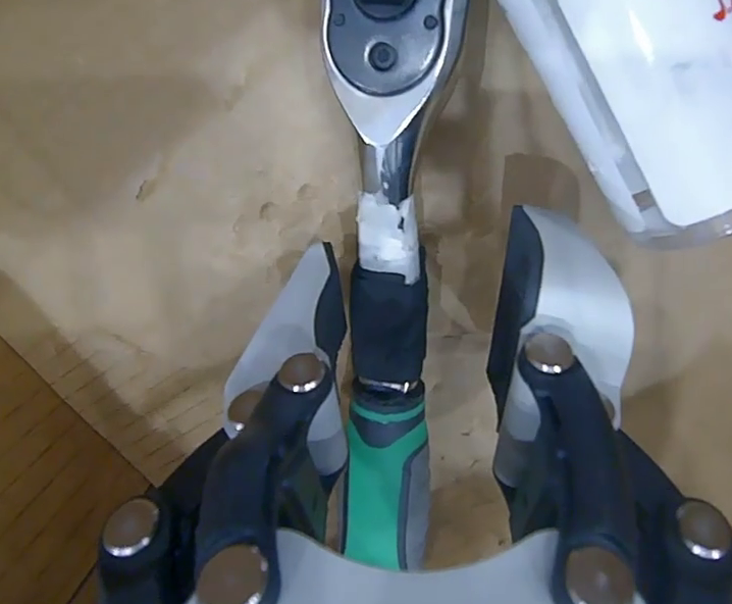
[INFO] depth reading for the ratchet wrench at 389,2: 9.2 cm
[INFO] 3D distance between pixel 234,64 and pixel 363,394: 9.0 cm
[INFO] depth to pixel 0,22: 13.1 cm
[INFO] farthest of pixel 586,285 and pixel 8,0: pixel 8,0
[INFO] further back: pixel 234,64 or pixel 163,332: pixel 163,332
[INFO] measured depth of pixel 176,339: 16.6 cm
